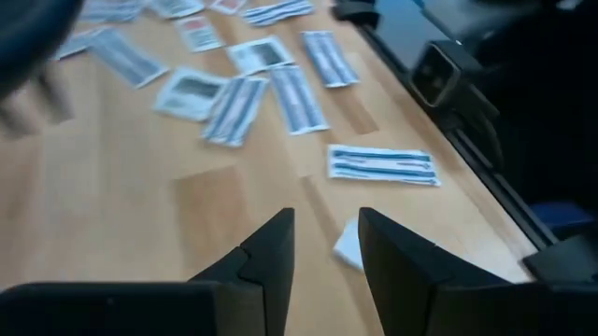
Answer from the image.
For a straight-on approach to the blank white packet located at column 348, row 245, what lateral and vertical repositioning does the gripper need first? Go 0.9 inches right and 2.4 inches down.
How far past the fingertips, in the pointing direction, is the blank white packet located at column 348, row 245? Approximately 3.0 inches.
